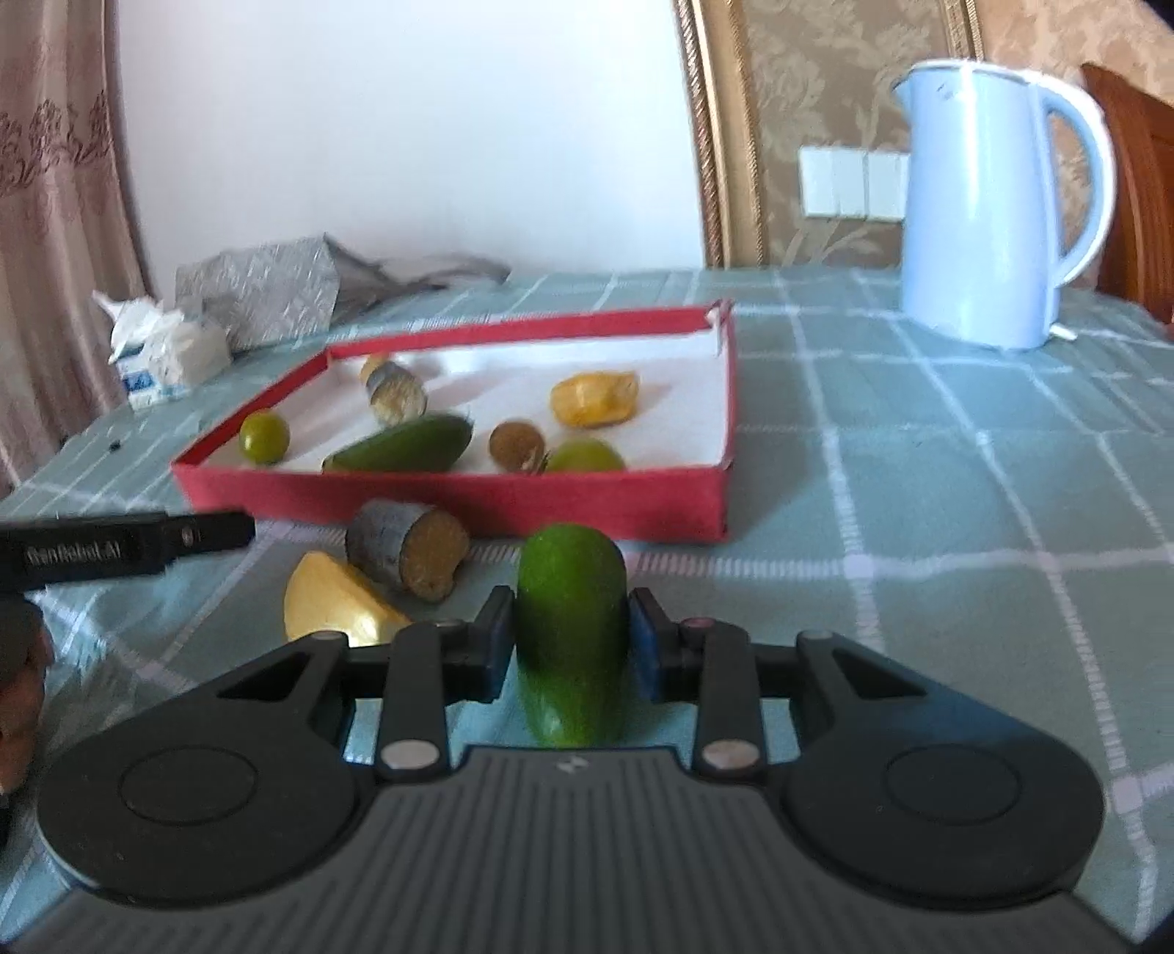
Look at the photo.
Query: In a left-right flipped copy of this picture, which side would the yellow chunk at pixel <328, 594> be on relative to the yellow fruit at pixel <593, 398>, right or left? Format: JSON
Result: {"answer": "right"}
Query: Does moving the yellow chunk at pixel <328, 594> a short way to the right in the image take it farther from the yellow fruit at pixel <593, 398>? Format: JSON
Result: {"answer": "no"}
Query: A caption banner slides in from one edge of the photo. From which edge, top or bottom, must it come to cover the green cucumber at pixel <422, 445> before the yellow chunk at pixel <328, 594>? Format: JSON
Result: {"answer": "top"}
